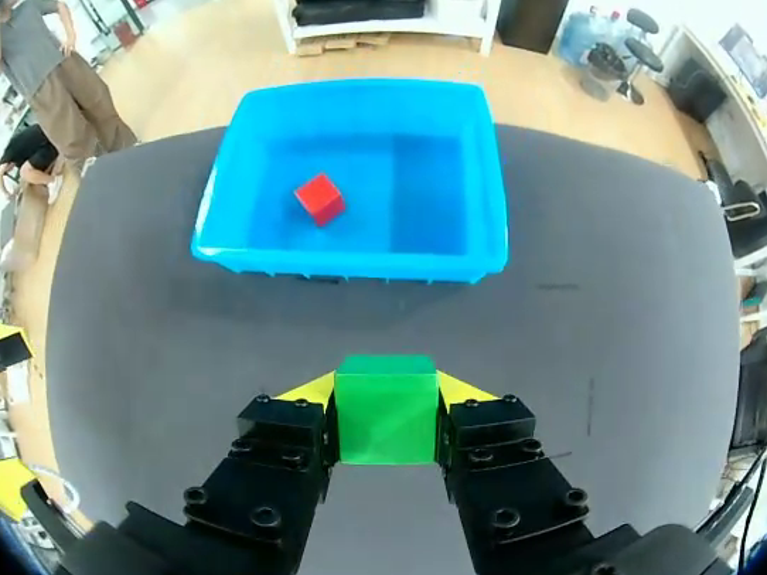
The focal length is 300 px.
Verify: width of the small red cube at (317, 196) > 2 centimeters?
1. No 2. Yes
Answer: 2
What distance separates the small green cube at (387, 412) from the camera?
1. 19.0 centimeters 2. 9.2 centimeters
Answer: 2
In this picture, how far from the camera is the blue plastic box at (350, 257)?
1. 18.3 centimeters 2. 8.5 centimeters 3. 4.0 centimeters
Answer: 1
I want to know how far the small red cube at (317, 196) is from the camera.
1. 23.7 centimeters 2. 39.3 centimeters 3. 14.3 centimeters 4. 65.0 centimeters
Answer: 1
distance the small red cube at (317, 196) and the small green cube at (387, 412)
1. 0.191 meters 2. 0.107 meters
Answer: 1
